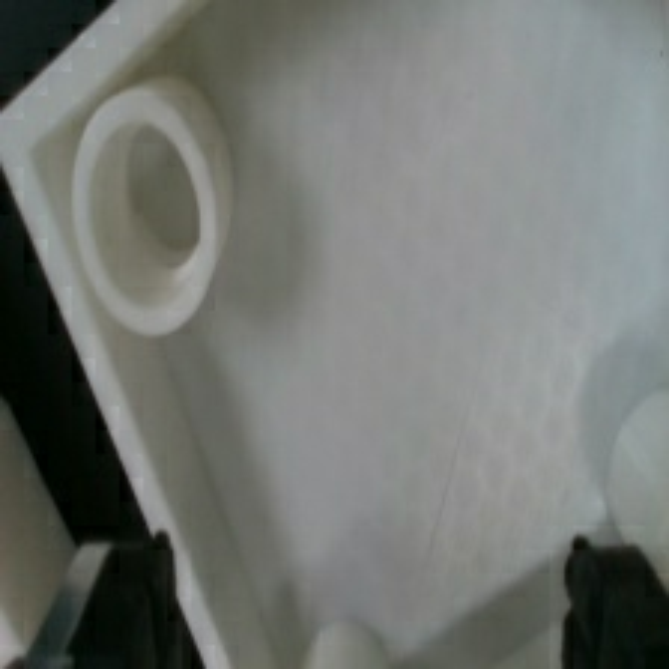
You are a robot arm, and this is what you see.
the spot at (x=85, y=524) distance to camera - 15 cm
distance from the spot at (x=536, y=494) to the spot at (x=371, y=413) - 6 cm
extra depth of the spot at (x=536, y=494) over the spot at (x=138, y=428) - 4 cm
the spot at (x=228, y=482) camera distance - 15 cm
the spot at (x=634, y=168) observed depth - 14 cm
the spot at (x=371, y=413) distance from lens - 15 cm
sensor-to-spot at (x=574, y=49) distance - 13 cm
